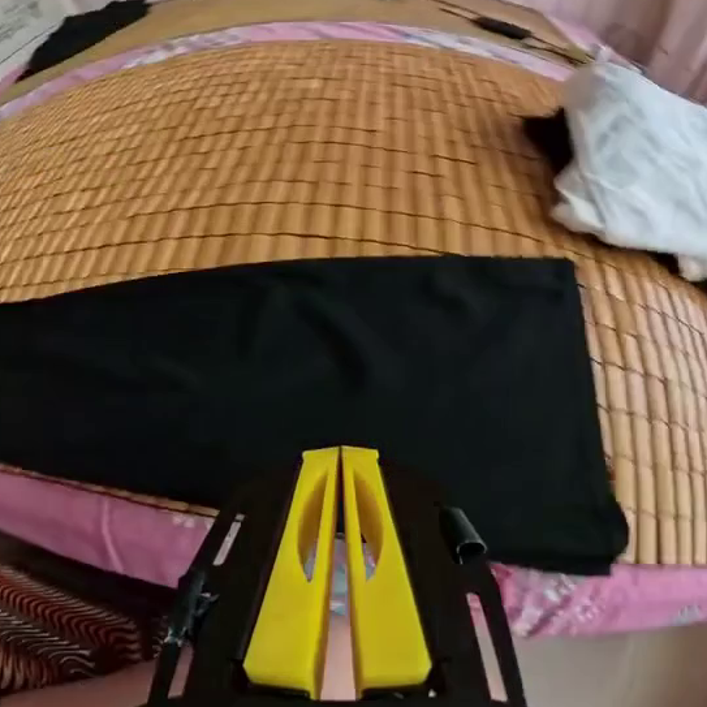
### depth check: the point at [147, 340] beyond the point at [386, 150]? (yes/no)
no

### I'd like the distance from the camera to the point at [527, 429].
approx. 27 cm

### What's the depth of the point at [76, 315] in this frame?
approx. 32 cm

